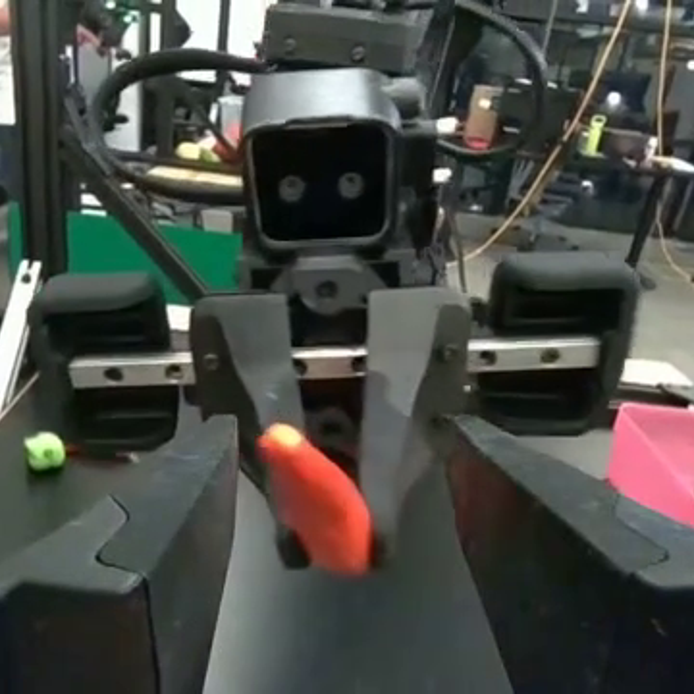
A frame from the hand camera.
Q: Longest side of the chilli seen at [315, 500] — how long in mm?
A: Around 36 mm.
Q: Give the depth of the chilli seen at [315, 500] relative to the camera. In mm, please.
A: Around 125 mm.
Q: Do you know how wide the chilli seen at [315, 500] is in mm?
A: Around 17 mm.
